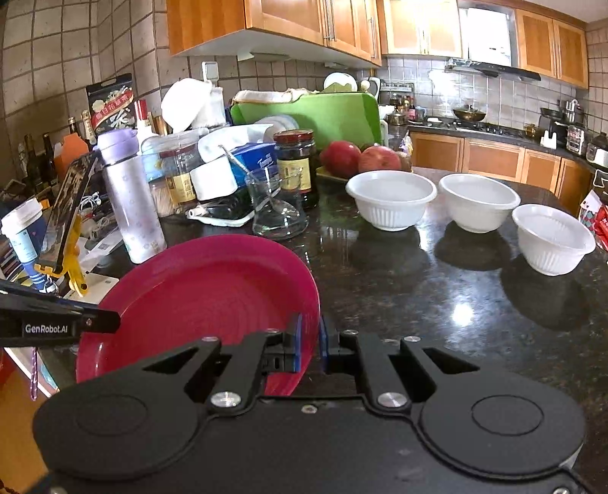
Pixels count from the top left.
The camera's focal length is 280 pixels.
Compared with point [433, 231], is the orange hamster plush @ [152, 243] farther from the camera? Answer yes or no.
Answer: I'd need a view that shows the orange hamster plush, and this one doesn't.
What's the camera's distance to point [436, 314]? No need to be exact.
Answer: 251 mm
